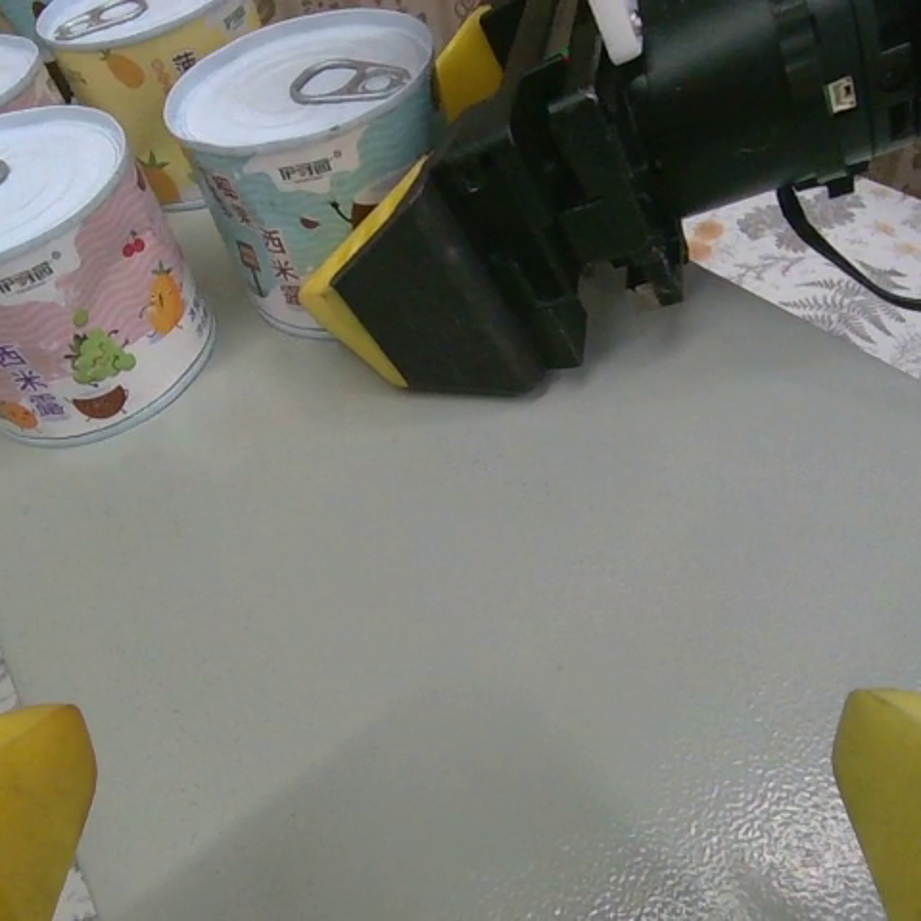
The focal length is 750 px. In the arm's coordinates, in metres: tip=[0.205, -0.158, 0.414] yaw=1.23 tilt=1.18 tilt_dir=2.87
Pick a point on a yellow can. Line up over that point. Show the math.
Yellow can: at (123, 52)
Where the gripper would land: (504, 843)
Gap right in the picture ~ -0.105 m
Gap up in the picture ~ 0.223 m
Picture right, in the arm's axes = (cos(yaw), sin(yaw)) = (cos(1.23), sin(1.23)) = (0.334, 0.942)
Picture up, in the arm's axes = (-sin(yaw), cos(yaw)) = (-0.942, 0.334)
Move = gap right * picture right + gap up * picture up = -0.105 * (0.334, 0.942) + 0.223 * (-0.942, 0.334) = (-0.245, -0.024) m
Target = tip + move = (0.205, -0.158) + (-0.245, -0.024) = (-0.040, -0.182) m
Length of the move = sqrt((-0.245)**2 + (-0.024)**2) = 0.246 m
Lined up before moving (within 0.02 m)? 0.246 >= 0.02, so no
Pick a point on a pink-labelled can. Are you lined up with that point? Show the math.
Pink-labelled can: at (39, 273)
Where the gripper would land: (504, 843)
Gap right in the picture ~ -0.098 m
Gap up in the picture ~ 0.113 m
Picture right, in the arm's axes = (cos(yaw), sin(yaw)) = (cos(1.23), sin(1.23)) = (0.334, 0.942)
Picture up, in the arm's axes = (-sin(yaw), cos(yaw)) = (-0.942, 0.334)
Move = gap right * picture right + gap up * picture up = -0.098 * (0.334, 0.942) + 0.113 * (-0.942, 0.334) = (-0.139, -0.055) m
Target = tip + move = (0.205, -0.158) + (-0.139, -0.055) = (0.066, -0.213) m
Length of the move = sqrt((-0.139)**2 + (-0.055)**2) = 0.149 m
Lined up (within 0.02 m)? 0.149 >= 0.02, so no
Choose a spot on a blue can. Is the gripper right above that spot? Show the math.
Blue can: at (302, 119)
Where the gripper would land: (504, 843)
Gap right in the picture ~ -0.035 m
Gap up in the picture ~ 0.149 m
Picture right, in the arm's axes = (cos(yaw), sin(yaw)) = (cos(1.23), sin(1.23)) = (0.334, 0.942)
Picture up, in the arm's axes = (-sin(yaw), cos(yaw)) = (-0.942, 0.334)
Move = gap right * picture right + gap up * picture up = -0.035 * (0.334, 0.942) + 0.149 * (-0.942, 0.334) = (-0.152, 0.017) m
Target = tip + move = (0.205, -0.158) + (-0.152, 0.017) = (0.053, -0.141) m
Length of the move = sqrt((-0.152)**2 + 0.017**2) = 0.153 m
Lined up (within 0.02 m)? 0.153 >= 0.02, so no
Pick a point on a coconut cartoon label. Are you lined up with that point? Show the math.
Coconut cartoon label: at (71, 334)
Where the gripper would land: (504, 843)
Gap right in the picture ~ -0.099 m
Gap up in the picture ~ 0.112 m
Picture right, in the arm's axes = (cos(yaw), sin(yaw)) = (cos(1.23), sin(1.23)) = (0.334, 0.942)
Picture up, in the arm's axes = (-sin(yaw), cos(yaw)) = (-0.942, 0.334)
Move = gap right * picture right + gap up * picture up = -0.099 * (0.334, 0.942) + 0.112 * (-0.942, 0.334) = (-0.139, -0.056) m
Target = tip + move = (0.205, -0.158) + (-0.139, -0.056) = (0.066, -0.214) m
Length of the move = sqrt((-0.139)**2 + (-0.056)**2) = 0.150 m
Lined up (within 0.02 m)? 0.150 >= 0.02, so no
